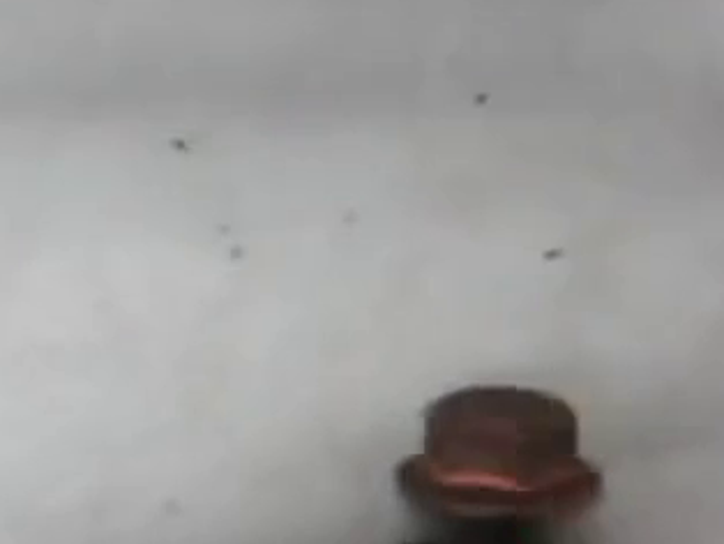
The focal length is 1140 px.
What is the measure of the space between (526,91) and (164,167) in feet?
0.123

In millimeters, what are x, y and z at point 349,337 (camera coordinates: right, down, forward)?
(-1, 7, 118)

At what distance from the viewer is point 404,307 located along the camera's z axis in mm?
119

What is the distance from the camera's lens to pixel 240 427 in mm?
117

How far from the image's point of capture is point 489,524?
0.111 meters

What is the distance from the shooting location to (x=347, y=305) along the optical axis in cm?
11.8

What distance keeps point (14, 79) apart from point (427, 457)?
5.4 cm

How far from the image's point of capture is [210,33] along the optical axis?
11.4 cm

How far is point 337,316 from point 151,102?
2.8 centimetres

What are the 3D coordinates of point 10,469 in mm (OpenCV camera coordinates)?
(-34, 19, 115)

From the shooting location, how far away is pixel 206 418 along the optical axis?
11.7cm

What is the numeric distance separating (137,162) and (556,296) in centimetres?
4.5

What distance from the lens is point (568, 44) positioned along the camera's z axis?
4.69 inches

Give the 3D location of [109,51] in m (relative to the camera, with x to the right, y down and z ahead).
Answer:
(-0.024, -0.021, 0.113)

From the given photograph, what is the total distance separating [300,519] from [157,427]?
0.057ft

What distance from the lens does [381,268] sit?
11.8cm

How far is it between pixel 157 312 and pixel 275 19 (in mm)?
31

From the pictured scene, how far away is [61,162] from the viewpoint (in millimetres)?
114
